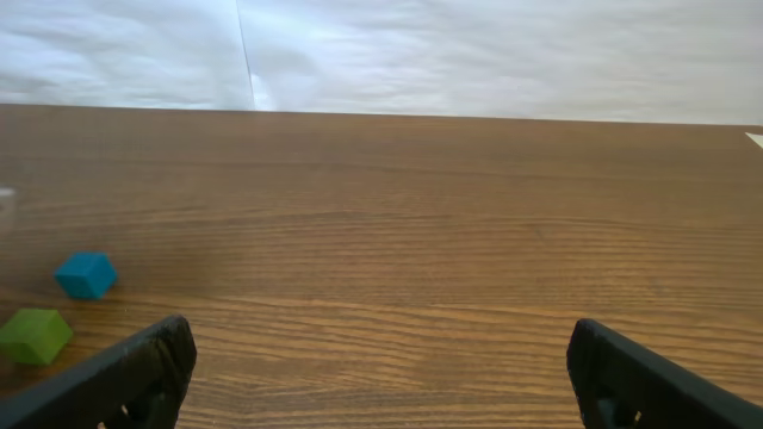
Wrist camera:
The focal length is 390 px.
Does pushing the gripper 7 cm ahead make its fingertips overshoot the smaller green cube at <36, 334>?
nope
Centring the smaller green cube at <36, 334> horizontally in the frame: does it need to travel right or left?
right
In image coordinates, is the end effector's position right of the blue cube at <86, 274>?
yep
